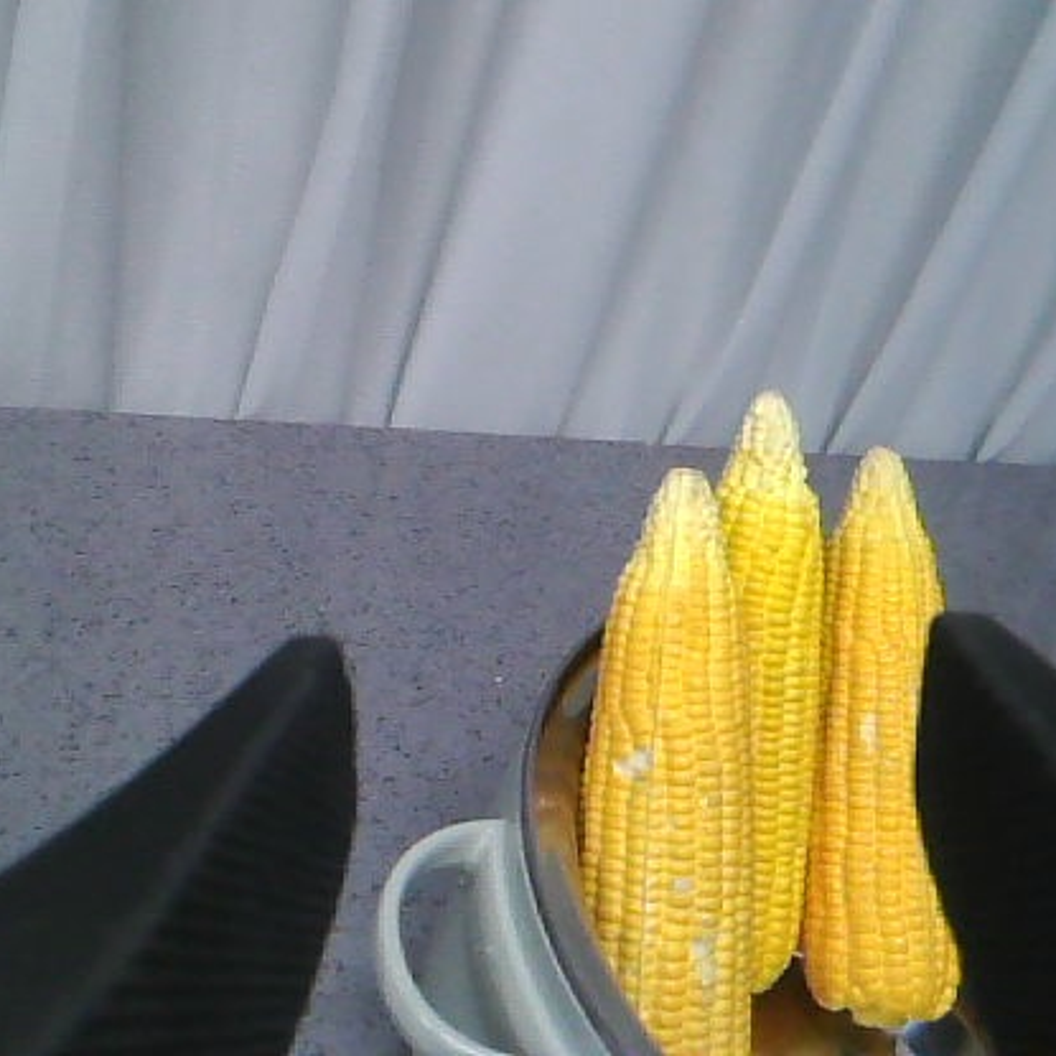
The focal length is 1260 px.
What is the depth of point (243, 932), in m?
0.089
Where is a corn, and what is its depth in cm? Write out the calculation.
Position in the image: (670, 739)
Endpoints: (586, 763), (749, 763)
Size in pixels = 749 - 586 = 163 px
True size ≈ 4.5 cm
Depth = focal length · true size / size in pixels = 1260 · 4.5 / 163 = 34.8 cm
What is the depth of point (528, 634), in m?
0.604
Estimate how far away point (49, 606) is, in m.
0.529
